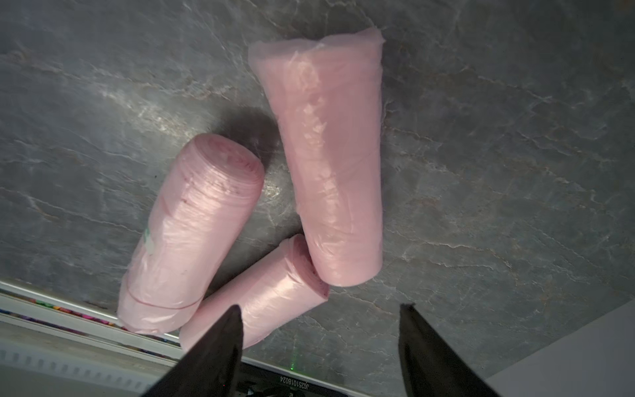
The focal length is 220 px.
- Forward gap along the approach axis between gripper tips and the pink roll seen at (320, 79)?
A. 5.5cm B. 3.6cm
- B. 3.6cm
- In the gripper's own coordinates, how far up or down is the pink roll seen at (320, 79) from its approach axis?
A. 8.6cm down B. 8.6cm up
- B. 8.6cm up
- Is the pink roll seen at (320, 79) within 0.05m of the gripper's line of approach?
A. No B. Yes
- A. No
